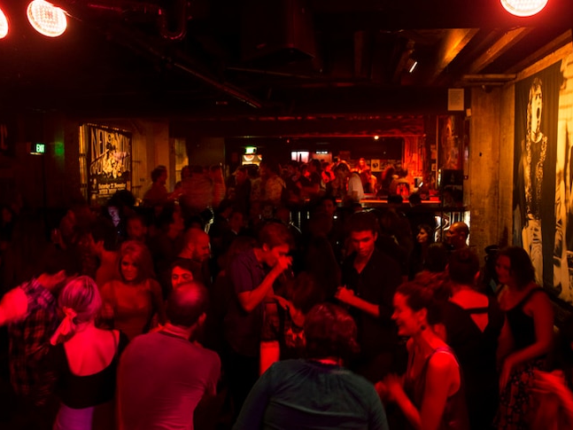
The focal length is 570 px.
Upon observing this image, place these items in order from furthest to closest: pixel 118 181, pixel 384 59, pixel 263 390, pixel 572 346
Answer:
pixel 118 181 > pixel 384 59 > pixel 572 346 > pixel 263 390

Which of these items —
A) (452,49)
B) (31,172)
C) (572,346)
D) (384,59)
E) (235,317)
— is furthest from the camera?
(31,172)

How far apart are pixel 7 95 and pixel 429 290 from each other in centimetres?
986

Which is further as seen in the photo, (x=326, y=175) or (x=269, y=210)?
(x=326, y=175)

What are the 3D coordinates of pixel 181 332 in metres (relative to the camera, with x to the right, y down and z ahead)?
(-0.49, 0.55, 2.67)

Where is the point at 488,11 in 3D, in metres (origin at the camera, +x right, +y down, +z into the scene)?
(1.56, -1.57, 4.51)

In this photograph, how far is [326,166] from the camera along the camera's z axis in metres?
17.5

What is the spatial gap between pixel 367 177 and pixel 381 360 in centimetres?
1499

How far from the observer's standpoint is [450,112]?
9944 millimetres

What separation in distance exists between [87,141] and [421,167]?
11.6m

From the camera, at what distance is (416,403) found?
2648 mm

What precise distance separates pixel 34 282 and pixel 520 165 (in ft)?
23.4

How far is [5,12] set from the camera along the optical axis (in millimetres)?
4162

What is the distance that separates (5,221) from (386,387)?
653cm

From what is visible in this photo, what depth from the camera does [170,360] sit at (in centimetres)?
256

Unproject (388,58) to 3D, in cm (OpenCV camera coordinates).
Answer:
(156, -240, 888)

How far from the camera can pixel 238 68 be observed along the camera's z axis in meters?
7.16

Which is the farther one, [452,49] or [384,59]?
[384,59]

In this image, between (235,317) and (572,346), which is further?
(235,317)

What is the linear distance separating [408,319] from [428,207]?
6600 millimetres

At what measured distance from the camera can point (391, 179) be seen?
700 inches

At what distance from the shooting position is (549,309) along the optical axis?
3.57 metres

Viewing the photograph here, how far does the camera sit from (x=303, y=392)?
213cm
